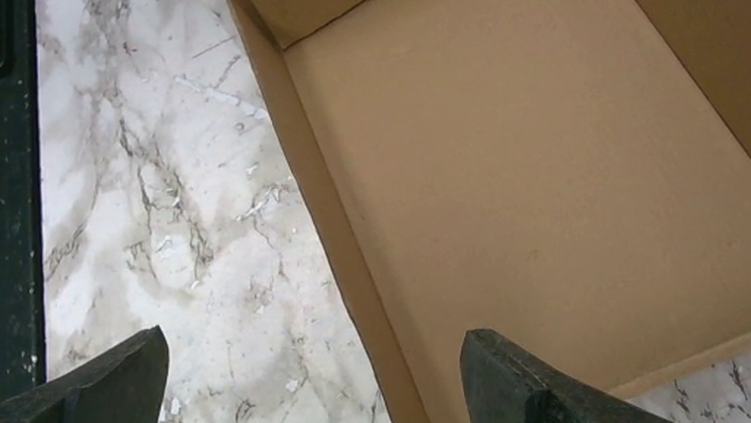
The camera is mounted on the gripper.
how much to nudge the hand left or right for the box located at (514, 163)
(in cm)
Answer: right 9.6 cm
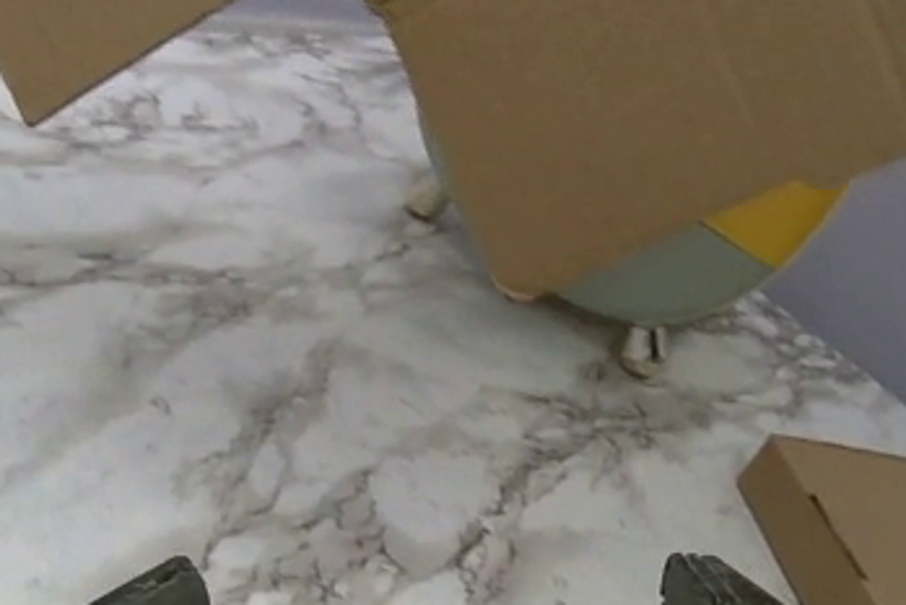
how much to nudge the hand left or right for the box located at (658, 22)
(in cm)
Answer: right 3.9 cm
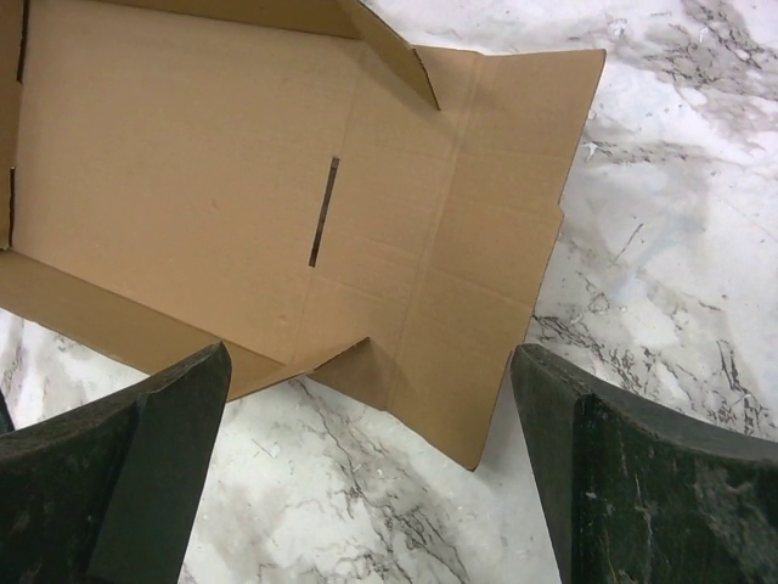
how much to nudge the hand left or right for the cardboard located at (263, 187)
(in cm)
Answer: left 6.3 cm
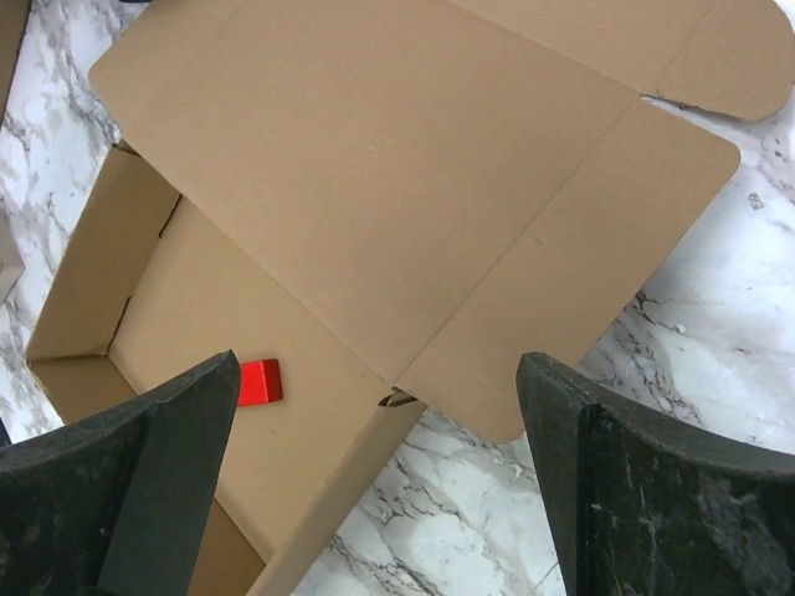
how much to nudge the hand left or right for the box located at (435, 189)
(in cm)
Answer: right 2.6 cm
